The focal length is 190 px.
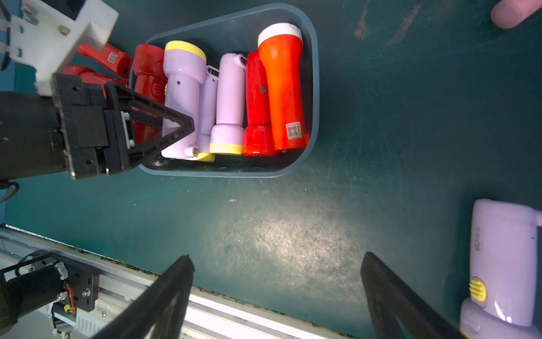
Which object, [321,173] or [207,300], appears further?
[207,300]

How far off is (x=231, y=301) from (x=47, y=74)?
299mm

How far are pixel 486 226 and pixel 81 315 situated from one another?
61.1 cm

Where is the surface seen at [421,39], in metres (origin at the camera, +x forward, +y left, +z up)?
(0.210, -0.168, 0.126)

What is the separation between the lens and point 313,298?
23.6cm

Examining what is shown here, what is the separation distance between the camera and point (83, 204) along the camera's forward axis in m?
0.366

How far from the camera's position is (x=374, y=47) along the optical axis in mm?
224

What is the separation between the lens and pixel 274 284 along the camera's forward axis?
9.91 inches

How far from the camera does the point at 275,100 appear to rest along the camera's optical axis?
200 mm

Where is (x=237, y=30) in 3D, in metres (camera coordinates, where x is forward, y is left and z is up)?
(0.220, 0.038, 0.141)

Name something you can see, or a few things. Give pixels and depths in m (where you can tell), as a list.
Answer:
- blue-grey storage box (315, 88): 0.178 m
- loose lilac flashlight (504, 264)

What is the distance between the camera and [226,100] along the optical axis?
23.7cm

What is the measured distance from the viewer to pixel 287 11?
0.620 ft

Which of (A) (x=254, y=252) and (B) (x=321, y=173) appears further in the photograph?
(A) (x=254, y=252)

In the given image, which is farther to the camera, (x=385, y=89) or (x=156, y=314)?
(x=385, y=89)

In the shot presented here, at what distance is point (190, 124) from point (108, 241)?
0.985 feet

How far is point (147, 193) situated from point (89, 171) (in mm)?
198

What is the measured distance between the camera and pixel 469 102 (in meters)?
0.196
